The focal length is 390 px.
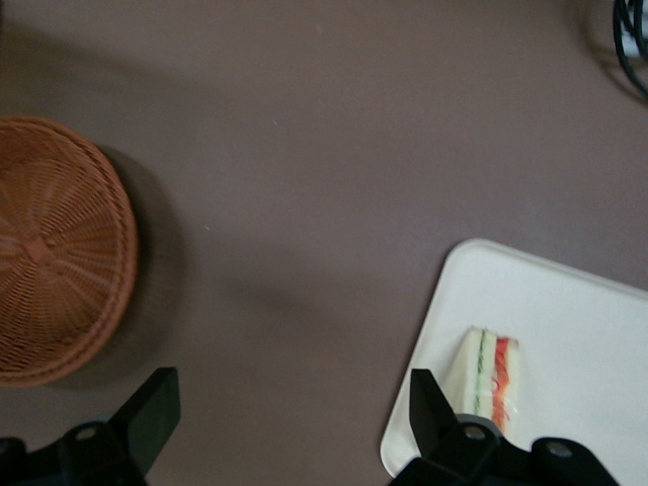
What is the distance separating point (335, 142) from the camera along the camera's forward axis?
43.0 centimetres

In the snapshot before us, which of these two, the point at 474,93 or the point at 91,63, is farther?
the point at 91,63

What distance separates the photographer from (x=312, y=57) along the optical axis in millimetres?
435

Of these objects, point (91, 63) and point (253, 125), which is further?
point (91, 63)

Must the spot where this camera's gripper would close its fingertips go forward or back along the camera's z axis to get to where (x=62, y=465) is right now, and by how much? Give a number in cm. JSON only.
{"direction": "back", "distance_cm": 7.0}

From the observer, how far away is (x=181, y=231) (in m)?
0.452

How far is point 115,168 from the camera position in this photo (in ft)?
1.523

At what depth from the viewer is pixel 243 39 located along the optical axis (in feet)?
1.463

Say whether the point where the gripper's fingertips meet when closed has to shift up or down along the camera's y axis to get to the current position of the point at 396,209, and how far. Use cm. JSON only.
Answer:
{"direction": "up", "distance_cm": 9.4}

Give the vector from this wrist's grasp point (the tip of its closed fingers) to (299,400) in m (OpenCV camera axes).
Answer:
(-0.018, 0.115, 0.268)

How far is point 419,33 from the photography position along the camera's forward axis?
1.374 feet

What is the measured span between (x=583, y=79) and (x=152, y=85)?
471 mm

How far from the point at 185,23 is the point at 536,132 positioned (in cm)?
41.0

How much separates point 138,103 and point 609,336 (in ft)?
1.873

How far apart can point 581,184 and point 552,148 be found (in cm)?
4.7

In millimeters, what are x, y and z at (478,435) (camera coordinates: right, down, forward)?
(39, 48, 101)

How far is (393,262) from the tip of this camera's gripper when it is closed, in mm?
272

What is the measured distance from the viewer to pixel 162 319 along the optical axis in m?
0.454

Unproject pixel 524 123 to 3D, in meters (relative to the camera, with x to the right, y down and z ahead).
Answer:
(0.204, -0.129, 0.402)

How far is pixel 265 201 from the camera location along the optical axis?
439 millimetres

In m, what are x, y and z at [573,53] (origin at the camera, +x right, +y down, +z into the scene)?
(0.251, -0.199, 0.397)

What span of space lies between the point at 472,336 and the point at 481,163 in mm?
179

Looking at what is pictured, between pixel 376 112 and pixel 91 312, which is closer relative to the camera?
pixel 376 112

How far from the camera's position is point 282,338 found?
0.435 metres

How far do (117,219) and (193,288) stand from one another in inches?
4.30
